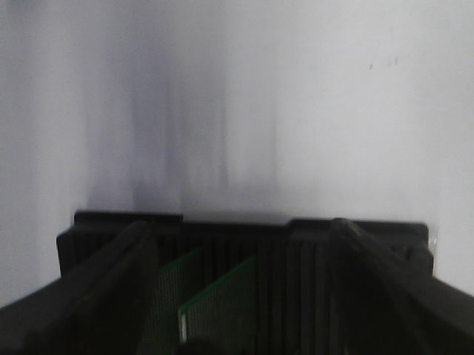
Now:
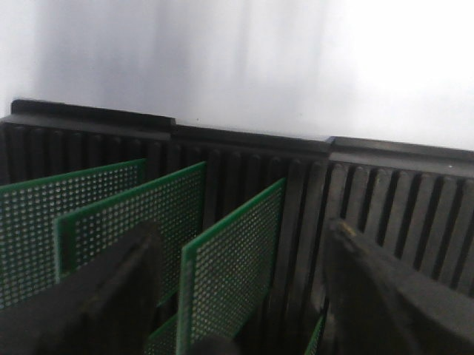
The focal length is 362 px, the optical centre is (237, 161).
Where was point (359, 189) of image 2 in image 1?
[306, 258]
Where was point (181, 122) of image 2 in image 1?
[186, 219]
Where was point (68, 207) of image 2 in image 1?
hidden
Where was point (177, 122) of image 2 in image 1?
[184, 219]
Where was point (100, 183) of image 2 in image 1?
hidden
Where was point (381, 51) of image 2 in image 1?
[316, 158]
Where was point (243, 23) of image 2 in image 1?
[222, 148]
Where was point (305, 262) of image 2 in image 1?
[278, 314]
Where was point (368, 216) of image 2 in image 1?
[315, 277]
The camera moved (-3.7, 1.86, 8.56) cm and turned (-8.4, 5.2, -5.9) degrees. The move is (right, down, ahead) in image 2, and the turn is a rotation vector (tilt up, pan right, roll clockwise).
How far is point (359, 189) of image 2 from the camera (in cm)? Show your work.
Same point in image 1: (306, 258)
Lens distortion: small
Without the rotation = (306, 258) rotated by (8.4, -5.2, 5.9) degrees = (264, 207)
Disparity in x = 264 - 359 = -95 px
Pixels from centre = 264 - 237 = 27 px
Depth = (focal length * move right - pixels from centre * move ahead) / disparity = (362 * (-3.7) - 27 * 8.56) / (-95) = (-1339.4 - 231.12) / (-95) = -1570.52 / (-95) = 16.5 cm
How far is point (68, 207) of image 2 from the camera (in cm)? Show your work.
Same point in image 1: hidden, so can't triangulate
Depth by eye: about 14.2 cm
